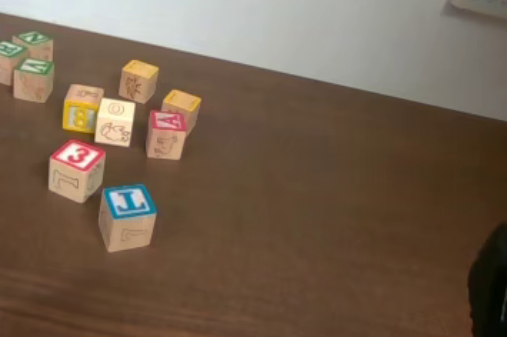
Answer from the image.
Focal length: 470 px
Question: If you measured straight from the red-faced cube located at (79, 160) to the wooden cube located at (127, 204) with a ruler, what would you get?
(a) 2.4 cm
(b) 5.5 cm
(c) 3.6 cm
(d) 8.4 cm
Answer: b

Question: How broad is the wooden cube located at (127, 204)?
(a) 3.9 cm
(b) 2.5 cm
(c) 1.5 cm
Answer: a

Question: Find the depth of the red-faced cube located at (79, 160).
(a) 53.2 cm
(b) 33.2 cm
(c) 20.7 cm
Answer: b

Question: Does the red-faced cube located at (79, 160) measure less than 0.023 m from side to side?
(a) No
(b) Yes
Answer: a

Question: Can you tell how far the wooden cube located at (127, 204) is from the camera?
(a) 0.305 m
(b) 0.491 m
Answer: a

